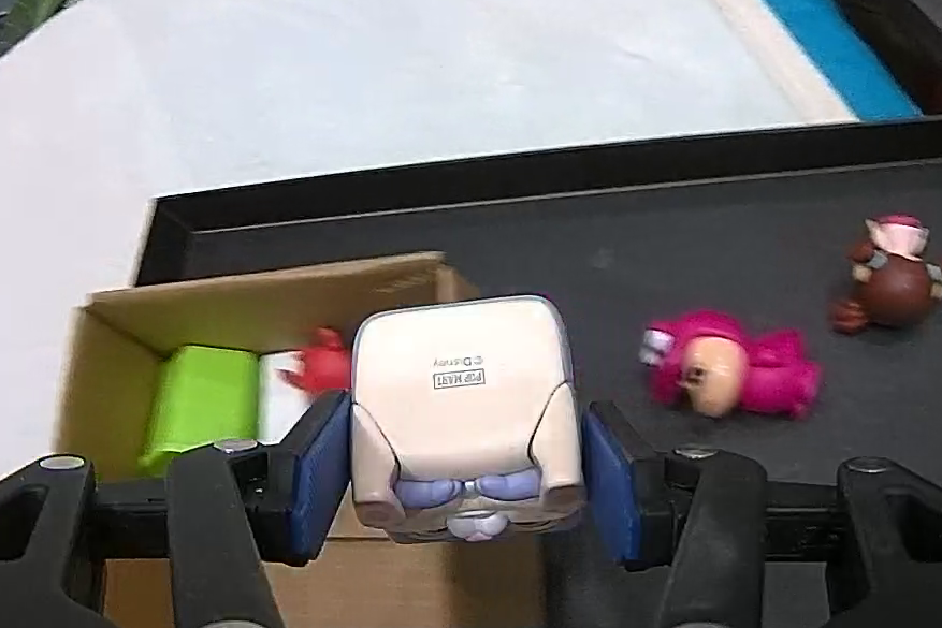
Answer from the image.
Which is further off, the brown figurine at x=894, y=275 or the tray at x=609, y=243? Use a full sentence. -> When the brown figurine at x=894, y=275 and the tray at x=609, y=243 are compared by camera distance, the farther is the tray.
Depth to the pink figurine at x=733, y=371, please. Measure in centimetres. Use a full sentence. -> The distance from the camera to the pink figurine at x=733, y=371 is 28.1 centimetres.
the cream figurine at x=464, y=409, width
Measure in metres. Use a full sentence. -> The real width of the cream figurine at x=464, y=409 is roughly 0.038 metres.
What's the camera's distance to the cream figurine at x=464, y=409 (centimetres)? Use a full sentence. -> Measured from the camera, the cream figurine at x=464, y=409 is 13.0 centimetres away.
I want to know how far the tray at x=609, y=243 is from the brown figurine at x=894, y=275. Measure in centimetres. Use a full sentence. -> The tray at x=609, y=243 and the brown figurine at x=894, y=275 are 12.6 centimetres apart.
